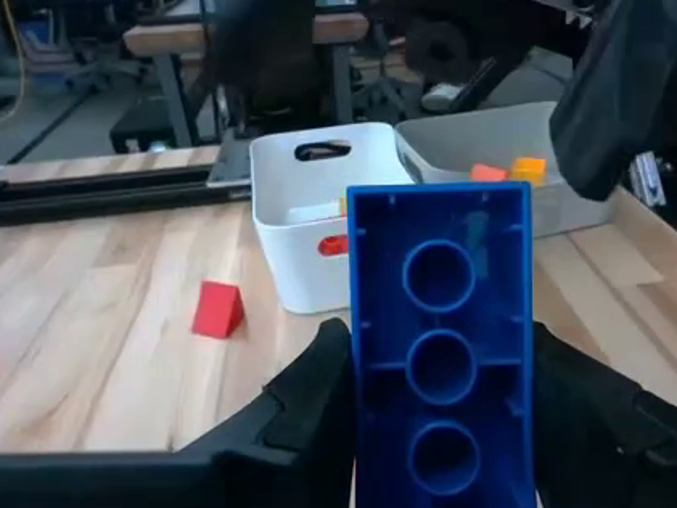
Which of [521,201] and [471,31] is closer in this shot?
[521,201]

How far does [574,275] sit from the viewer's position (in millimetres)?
409

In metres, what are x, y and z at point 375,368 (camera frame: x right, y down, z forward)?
(0.007, 0.020, 0.092)

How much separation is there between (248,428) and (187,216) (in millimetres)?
525

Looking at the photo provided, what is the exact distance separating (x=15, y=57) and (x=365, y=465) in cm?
502.6

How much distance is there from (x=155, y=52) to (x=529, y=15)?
72.53 inches

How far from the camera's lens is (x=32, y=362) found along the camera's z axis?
387 millimetres

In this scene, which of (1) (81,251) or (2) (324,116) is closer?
(1) (81,251)

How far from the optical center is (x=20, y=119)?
4.006 m

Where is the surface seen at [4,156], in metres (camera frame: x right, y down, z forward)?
(-2.032, -0.593, 3.348)

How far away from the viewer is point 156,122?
2.110 m

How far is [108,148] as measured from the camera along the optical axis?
331.2 centimetres

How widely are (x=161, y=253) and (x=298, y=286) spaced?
18.4 centimetres

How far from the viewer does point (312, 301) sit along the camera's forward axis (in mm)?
393

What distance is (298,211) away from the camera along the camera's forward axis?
53.5cm

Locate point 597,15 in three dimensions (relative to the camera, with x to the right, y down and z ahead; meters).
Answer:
(0.067, -0.062, 0.128)

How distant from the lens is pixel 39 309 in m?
0.443

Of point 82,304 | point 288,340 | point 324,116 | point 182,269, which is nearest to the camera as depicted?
point 288,340

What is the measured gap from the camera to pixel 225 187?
0.573 m

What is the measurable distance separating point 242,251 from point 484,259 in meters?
0.416

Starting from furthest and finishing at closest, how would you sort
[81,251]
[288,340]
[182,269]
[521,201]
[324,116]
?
[324,116] → [81,251] → [182,269] → [288,340] → [521,201]

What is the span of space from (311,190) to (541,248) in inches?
9.13

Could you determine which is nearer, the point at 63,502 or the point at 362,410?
the point at 63,502
